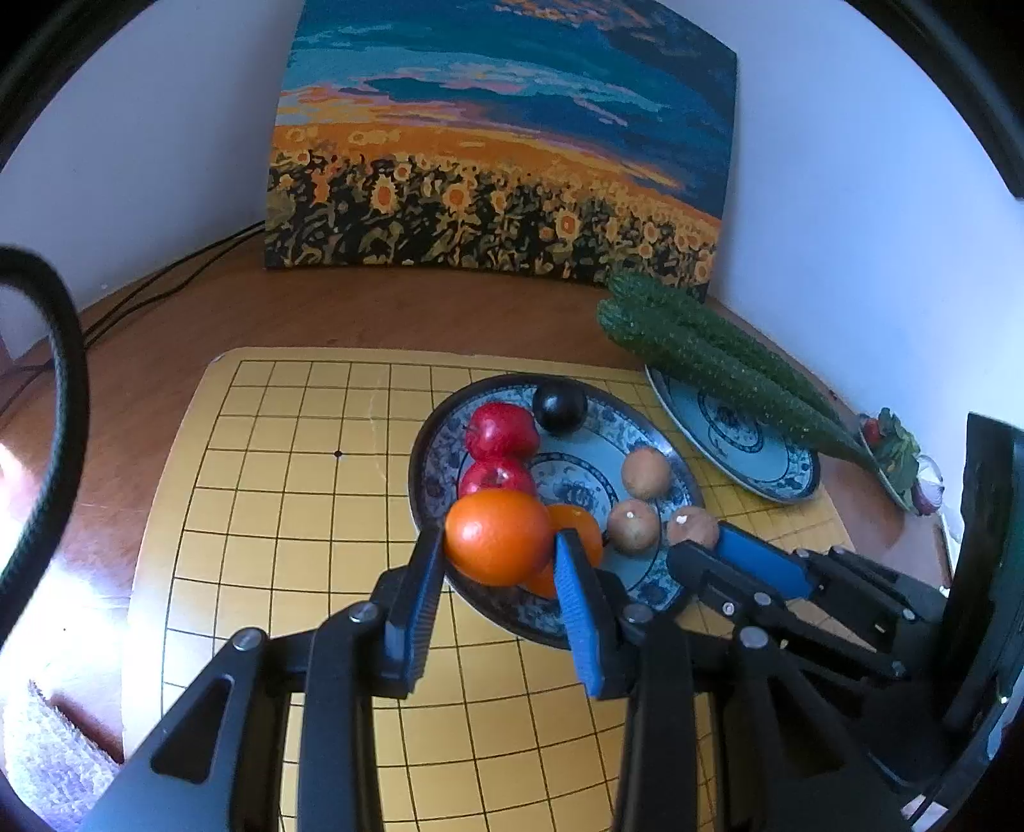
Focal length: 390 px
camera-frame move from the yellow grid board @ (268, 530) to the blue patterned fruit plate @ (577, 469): 13.6 centimetres right, 2.2 centimetres up and 5.6 centimetres forward
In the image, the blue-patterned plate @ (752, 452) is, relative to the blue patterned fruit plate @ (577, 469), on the right.
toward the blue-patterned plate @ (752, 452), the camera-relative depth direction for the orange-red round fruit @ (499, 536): farther
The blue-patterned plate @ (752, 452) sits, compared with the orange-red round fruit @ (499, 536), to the right in the photo.
